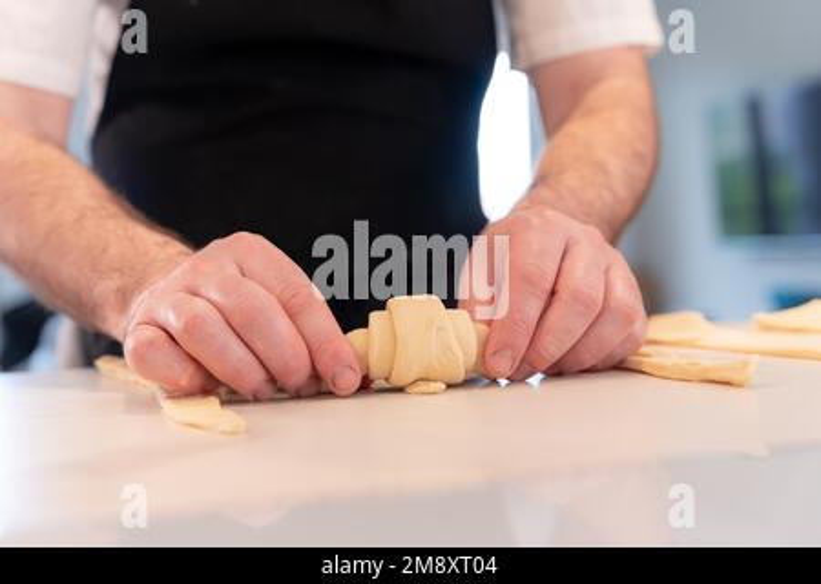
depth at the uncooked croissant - 80.3 cm
